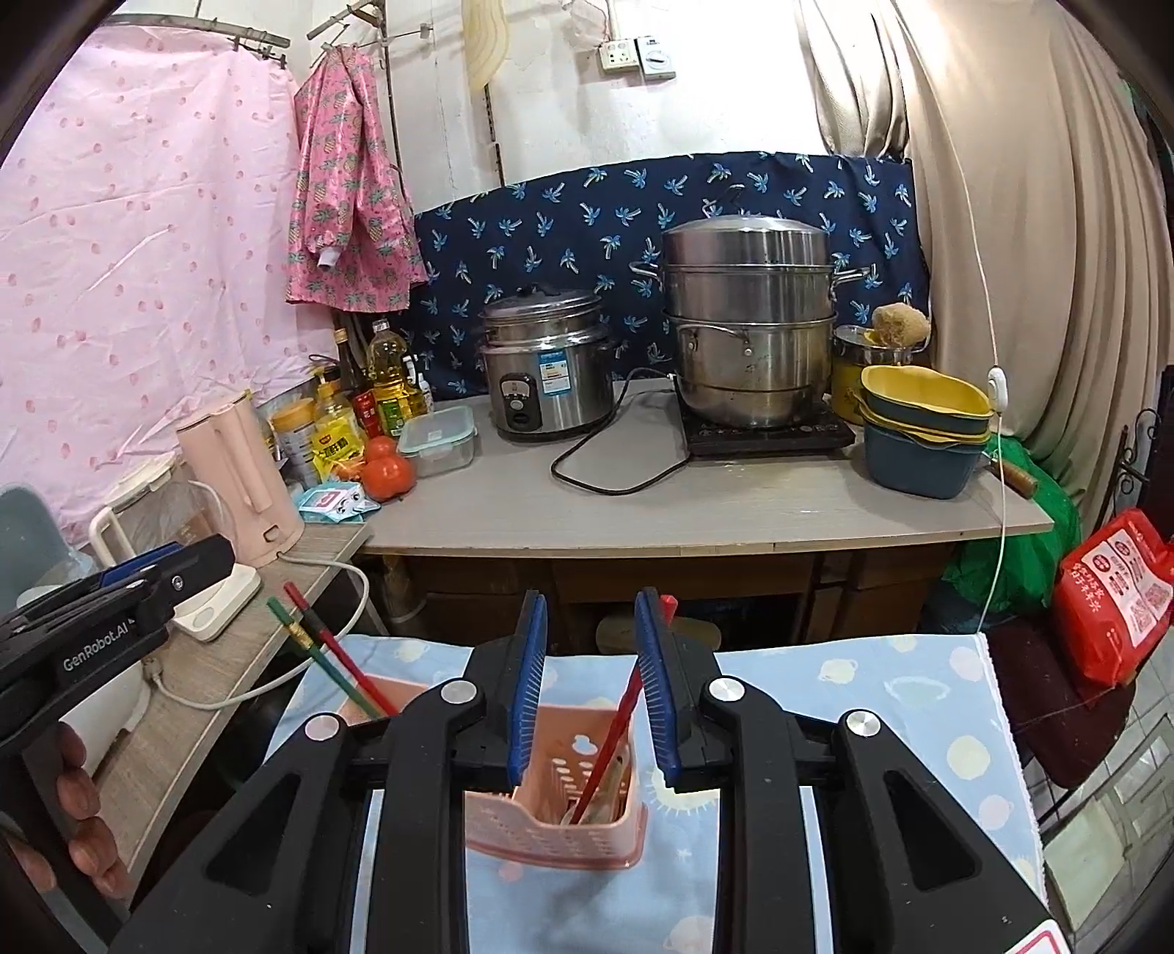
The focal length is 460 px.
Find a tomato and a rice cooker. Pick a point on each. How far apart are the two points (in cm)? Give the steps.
Tomato: pixel (389, 478), depth: about 71.5 cm
Rice cooker: pixel (548, 343), depth: about 75.3 cm
Gap in the image plane: about 35.5 cm
Depth gap = 75.3 - 71.5 = 3.8 cm
Straight-line distance = sqrt(gap in the image plane^2 + depth gap^2) = sqrt(35.5^2 + 3.8^2) = 35.7 cm
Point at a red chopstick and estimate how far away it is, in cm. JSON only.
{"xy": [625, 710], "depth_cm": 22.1}
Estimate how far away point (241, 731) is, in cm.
44.6
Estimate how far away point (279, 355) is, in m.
0.840
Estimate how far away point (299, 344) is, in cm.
87.5
